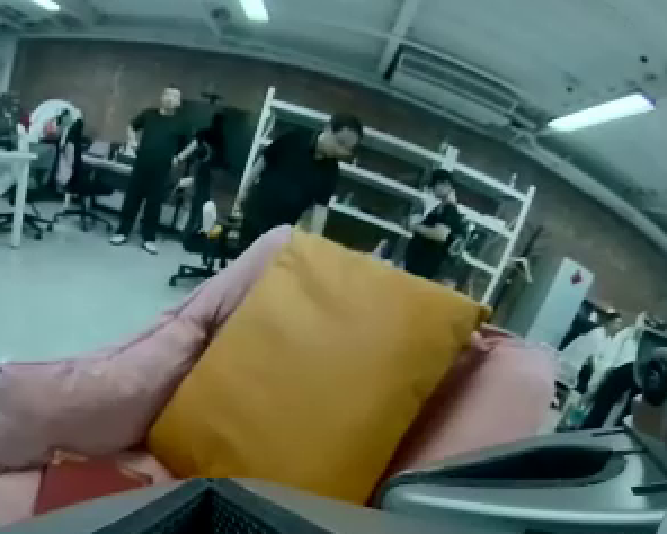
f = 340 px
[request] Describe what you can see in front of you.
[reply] A mustard-yellow pillow leans on a pink sofa, with several people, white shelves and office chairs in the room behind it.
[request] Camera distance of the cushion located at <309, 359> in m? Answer in a sentence.
[reply] The cushion located at <309, 359> lies at roughly 0.50 m from the camera.
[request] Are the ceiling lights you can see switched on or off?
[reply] The ceiling lights are switched on.
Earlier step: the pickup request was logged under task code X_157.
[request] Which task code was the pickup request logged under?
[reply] Task code X_157
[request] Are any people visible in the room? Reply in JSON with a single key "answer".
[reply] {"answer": "yes"}
